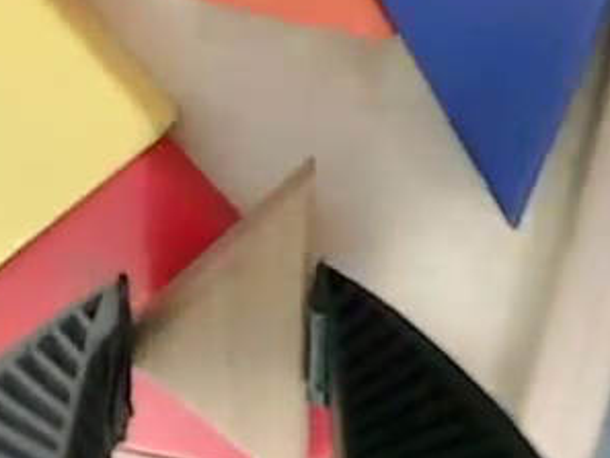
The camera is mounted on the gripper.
Q1. Does the gap between the lens and the tan triangle at (x=239, y=339) exceed 3 inches?
a) No
b) Yes
A1. b

Q2. Does the gap between the lens and the surface at (x=116, y=150) exceed 2.8 inches?
a) No
b) Yes
A2. b

Q3. Does the gap between the lens and the surface at (x=535, y=415) exceed 2 inches?
a) Yes
b) No
A3. a

Q4. Does the gap between the lens and the surface at (x=171, y=325) exceed 2 inches?
a) Yes
b) No
A4. a

